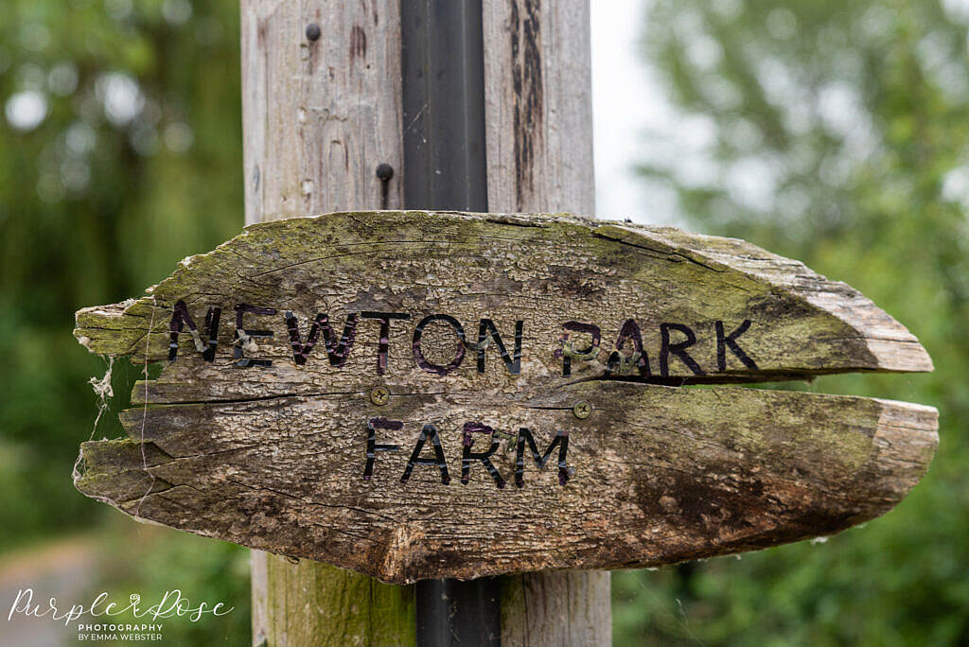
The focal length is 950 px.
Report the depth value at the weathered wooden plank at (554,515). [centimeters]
The camera is 48.4 cm from the weathered wooden plank at (554,515).
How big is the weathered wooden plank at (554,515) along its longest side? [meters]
About 0.420 m, I think.
